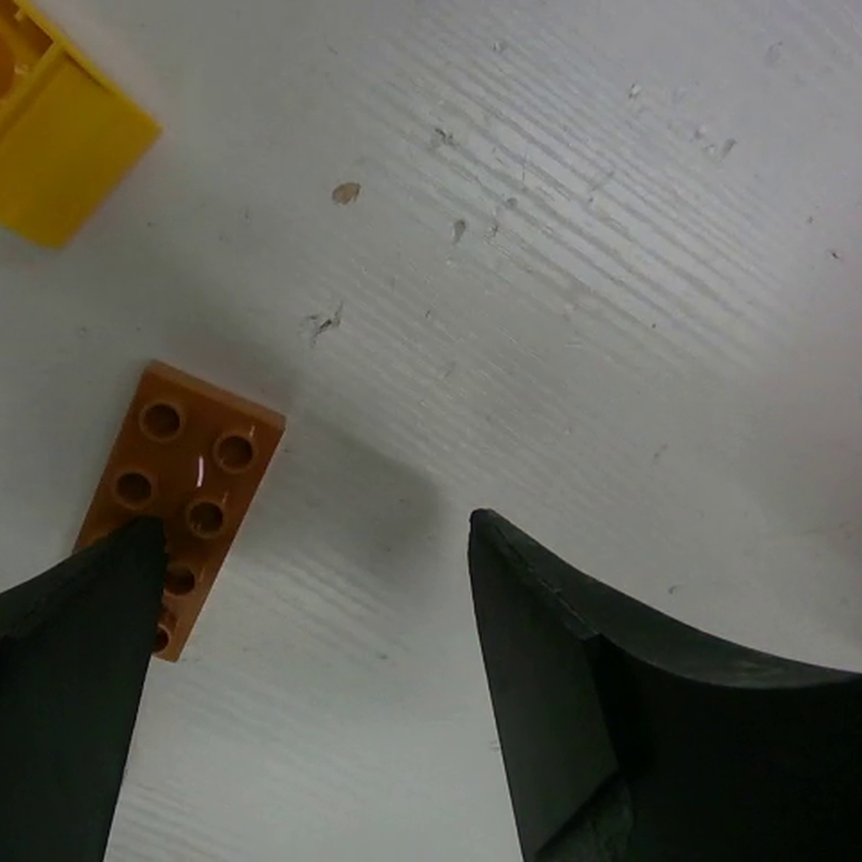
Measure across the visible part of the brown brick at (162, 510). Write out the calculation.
Real span ≈ 3.1 cm
Opposite edges: (99, 483), (232, 541)
Span in the image = √((232 − 99)² + (541 − 483)²) = 145 px
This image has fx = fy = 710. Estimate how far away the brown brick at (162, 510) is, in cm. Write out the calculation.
Distance from the camera = focal length × real span ÷ span in the image = 710 × 3.1 ÷ 145 = 15.2 cm
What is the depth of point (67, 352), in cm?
15.1
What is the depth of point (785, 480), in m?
0.168
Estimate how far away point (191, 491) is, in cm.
15.0
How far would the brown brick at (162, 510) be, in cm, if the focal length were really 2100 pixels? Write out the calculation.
Distance from the camera = focal length × real span ÷ span in the image = 2100 × 3.1 ÷ 145 = 44.9 cm
